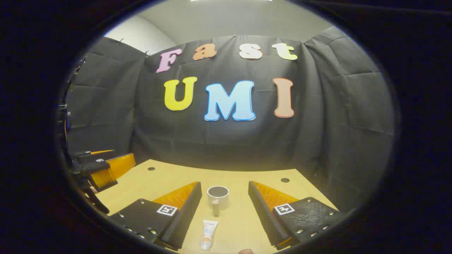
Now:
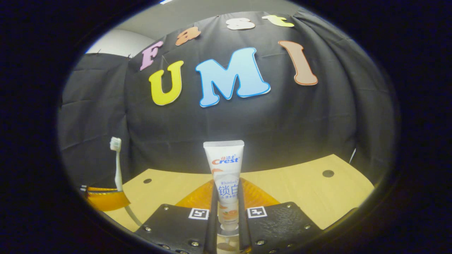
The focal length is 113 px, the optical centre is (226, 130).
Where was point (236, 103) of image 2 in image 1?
[230, 123]
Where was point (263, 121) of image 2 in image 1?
[246, 138]
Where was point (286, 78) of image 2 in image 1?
[269, 110]
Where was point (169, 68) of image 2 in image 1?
[184, 81]
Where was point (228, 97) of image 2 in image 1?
[225, 117]
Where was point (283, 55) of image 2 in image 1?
[272, 92]
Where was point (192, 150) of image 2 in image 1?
[191, 150]
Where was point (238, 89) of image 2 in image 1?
[233, 113]
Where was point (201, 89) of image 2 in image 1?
[207, 106]
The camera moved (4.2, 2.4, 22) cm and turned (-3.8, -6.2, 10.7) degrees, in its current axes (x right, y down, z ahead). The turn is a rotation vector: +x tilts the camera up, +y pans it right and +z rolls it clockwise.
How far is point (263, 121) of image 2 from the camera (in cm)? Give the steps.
Match in image 1: (246, 138)
Lens distortion: small
Without the rotation = (246, 138) rotated by (3.8, 6.2, -10.7) degrees = (259, 126)
Disparity in y = 126 - 121 = 5 px, too small to triangulate
Estimated depth ≈ 47.1 cm
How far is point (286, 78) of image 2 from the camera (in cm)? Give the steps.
Match in image 1: (269, 110)
Lens distortion: too large to triangulate
Estimated depth ≈ 41.3 cm
